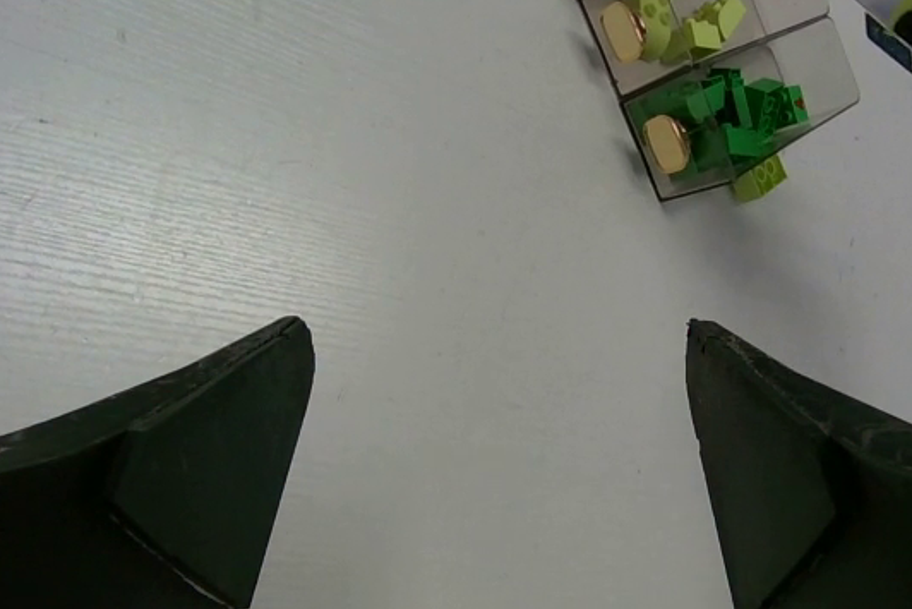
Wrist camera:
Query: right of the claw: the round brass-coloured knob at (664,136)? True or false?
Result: True.
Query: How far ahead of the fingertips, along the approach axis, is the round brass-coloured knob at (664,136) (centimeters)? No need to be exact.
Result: 26 cm.
